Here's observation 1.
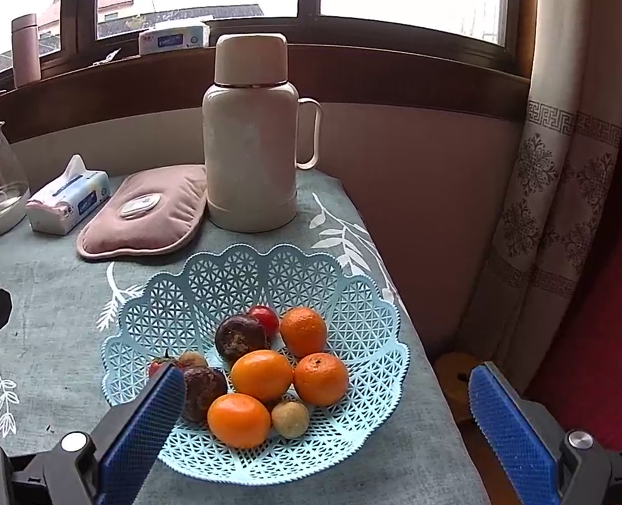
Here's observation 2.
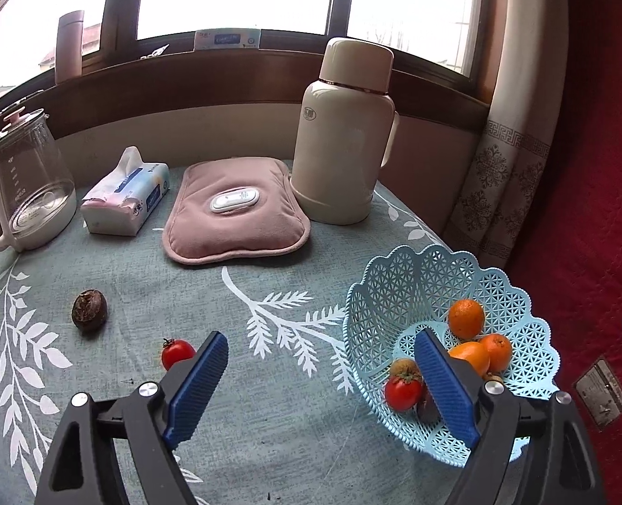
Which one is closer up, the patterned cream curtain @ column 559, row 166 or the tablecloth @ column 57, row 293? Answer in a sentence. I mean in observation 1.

Of the two, the patterned cream curtain @ column 559, row 166 and the tablecloth @ column 57, row 293, the one nearest the camera is the tablecloth.

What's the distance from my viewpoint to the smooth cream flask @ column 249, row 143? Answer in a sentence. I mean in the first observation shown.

The smooth cream flask @ column 249, row 143 lies at roughly 39.8 cm from the camera.

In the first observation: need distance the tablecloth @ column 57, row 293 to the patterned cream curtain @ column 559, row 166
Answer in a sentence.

The vector from the tablecloth @ column 57, row 293 to the patterned cream curtain @ column 559, row 166 has a length of 91.5 cm.

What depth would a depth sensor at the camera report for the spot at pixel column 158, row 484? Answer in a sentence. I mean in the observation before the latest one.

The z-distance from the camera to the spot at pixel column 158, row 484 is 18.4 cm.

